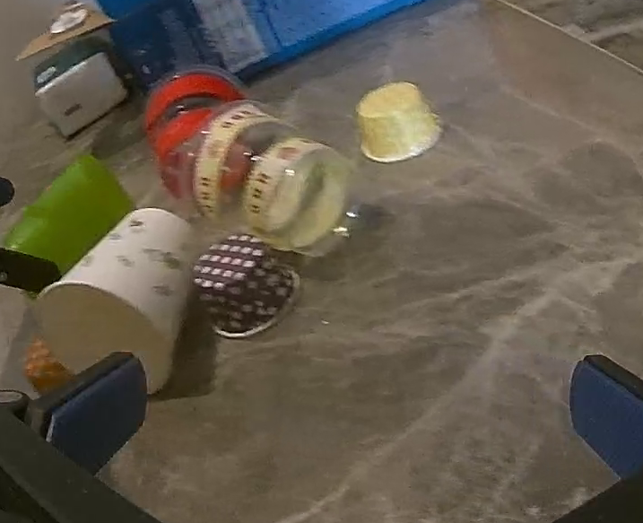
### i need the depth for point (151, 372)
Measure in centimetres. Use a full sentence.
The camera's distance to point (151, 372) comes out to 30.5 cm.

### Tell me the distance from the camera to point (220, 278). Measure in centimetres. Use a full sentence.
The z-distance from the camera to point (220, 278) is 31.1 cm.

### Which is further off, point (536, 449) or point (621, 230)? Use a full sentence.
Of point (536, 449) and point (621, 230), the camera is farther from point (621, 230).

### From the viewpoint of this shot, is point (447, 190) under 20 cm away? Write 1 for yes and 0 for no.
0

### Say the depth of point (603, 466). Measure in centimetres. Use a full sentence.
The camera's distance to point (603, 466) comes out to 19.8 cm.

